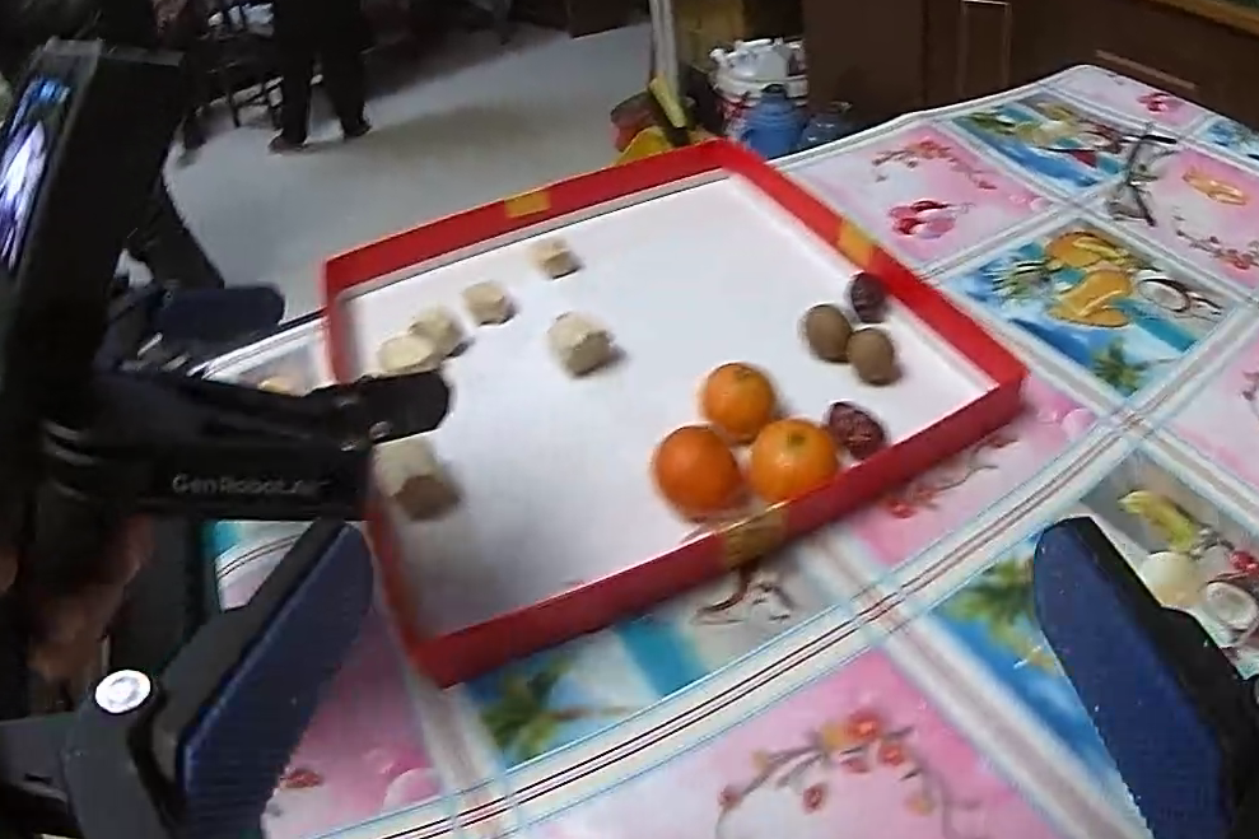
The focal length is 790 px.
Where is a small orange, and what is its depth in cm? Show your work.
Position in the image: (796, 455)
Opposite edges: (750, 472), (834, 444)
Apparent span = √((834 − 750)² + (472 − 444)²) = 89 px
Physical span ≈ 3.0 cm
Depth = focal length × physical span / apparent span = 790 × 3.0 / 89 = 26.6 cm
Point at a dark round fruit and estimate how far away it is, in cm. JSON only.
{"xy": [852, 427], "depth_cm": 29.1}
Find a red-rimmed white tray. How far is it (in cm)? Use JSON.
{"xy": [704, 253], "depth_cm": 41.6}
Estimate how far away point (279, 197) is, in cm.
242.7
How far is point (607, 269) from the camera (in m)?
0.407
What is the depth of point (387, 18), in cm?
363.9
